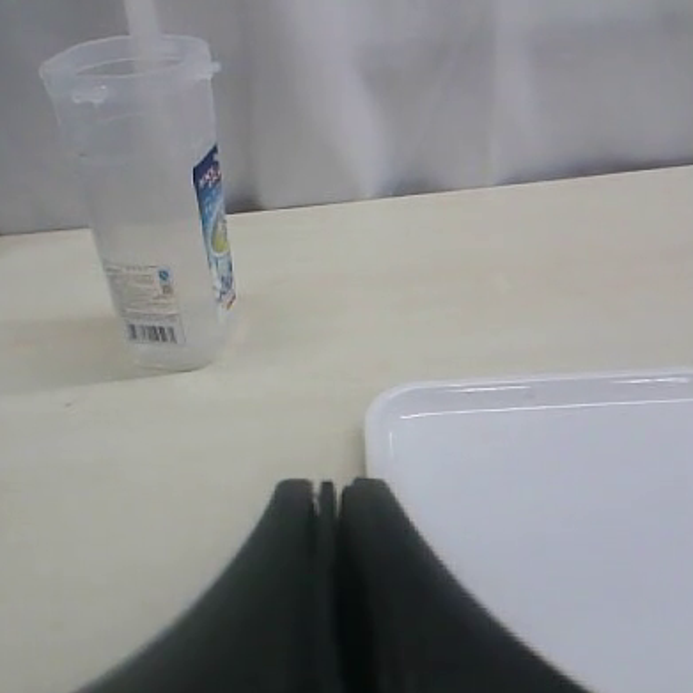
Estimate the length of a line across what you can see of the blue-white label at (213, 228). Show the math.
True size ~ 8.9 cm
Edge pixels: (205, 156), (223, 309)
Size in pixels = sqrt((223 - 205)**2 + (309 - 156)**2) = 154 px
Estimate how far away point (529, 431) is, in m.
0.430
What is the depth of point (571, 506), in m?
0.384
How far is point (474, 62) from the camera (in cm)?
64.1
